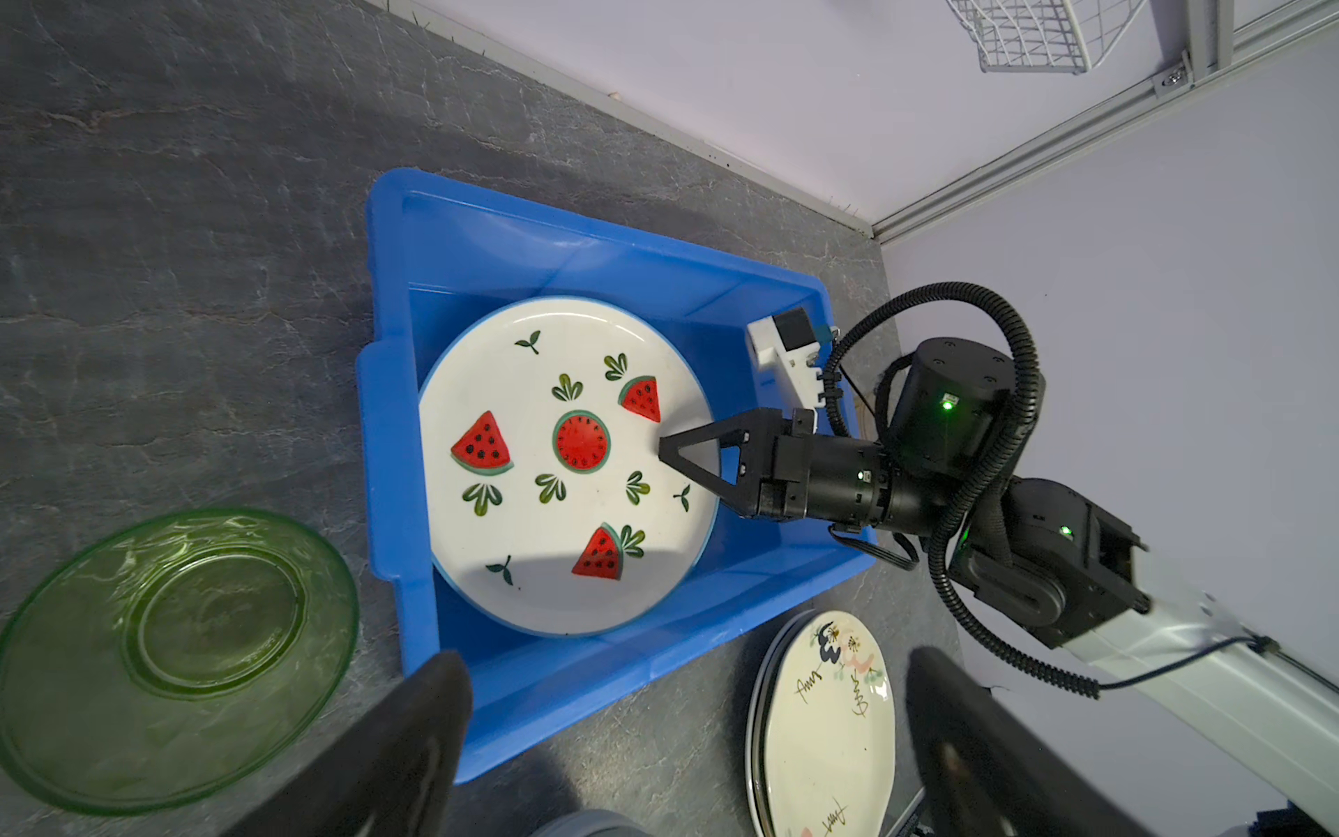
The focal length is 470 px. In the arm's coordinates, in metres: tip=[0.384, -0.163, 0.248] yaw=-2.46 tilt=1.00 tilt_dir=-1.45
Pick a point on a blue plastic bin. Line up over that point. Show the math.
Blue plastic bin: pixel (471, 248)
Where the gripper would land: (404, 619)
Error right in the image ≈ -0.011 m (as if seen from straight overhead; perspective puts the point's pixel right of the landing spot)
Error up in the image ≈ 0.183 m
Image right, in the arm's axes = (cos(yaw), sin(yaw)) = (cos(-2.46), sin(-2.46)) = (-0.777, -0.630)
Image up, in the arm's axes = (-sin(yaw), cos(yaw)) = (0.630, -0.777)
Move = error right × image right + error up × image up = -0.011 × (-0.777, -0.630) + 0.183 × (0.630, -0.777) = (0.124, -0.135) m
Goal = tip + move = (0.384, -0.163) + (0.124, -0.135) = (0.508, -0.298) m
Distance to move = √(0.124² + (-0.135)²) = 0.183 m
Lined up before the move (within 0.02 m)? 0.183 ≥ 0.02, so no
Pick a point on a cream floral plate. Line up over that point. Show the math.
Cream floral plate: pixel (830, 762)
Where the gripper would land: (404, 619)
Error right in the image ≈ 0.369 m
Error up in the image ≈ -0.129 m
Image right, in the arm's axes = (cos(yaw), sin(yaw)) = (cos(-2.46), sin(-2.46)) = (-0.777, -0.630)
Image up, in the arm's axes = (-sin(yaw), cos(yaw)) = (0.630, -0.777)
Move = error right × image right + error up × image up = 0.369 × (-0.777, -0.630) + (-0.129) × (0.630, -0.777) = (-0.368, -0.132) m
Goal = tip + move = (0.384, -0.163) + (-0.368, -0.132) = (0.016, -0.295) m
Distance to move = √((-0.368)² + (-0.132)²) = 0.391 m
Lined up before the move (within 0.02 m)? 0.391 ≥ 0.02, so no
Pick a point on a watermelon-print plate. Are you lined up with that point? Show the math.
Watermelon-print plate: pixel (569, 530)
Where the gripper would land: (404, 619)
Error right in the image ≈ 0.082 m
Error up in the image ≈ 0.049 m
Image right, in the arm's axes = (cos(yaw), sin(yaw)) = (cos(-2.46), sin(-2.46)) = (-0.777, -0.630)
Image up, in the arm's axes = (-sin(yaw), cos(yaw)) = (0.630, -0.777)
Move = error right × image right + error up × image up = 0.082 × (-0.777, -0.630) + 0.049 × (0.630, -0.777) = (-0.033, -0.090) m
Goal = tip + move = (0.384, -0.163) + (-0.033, -0.090) = (0.351, -0.253) m
Distance to move = √((-0.033)² + (-0.090)²) = 0.096 m
Lined up (within 0.02 m)? 0.096 ≥ 0.02, so no
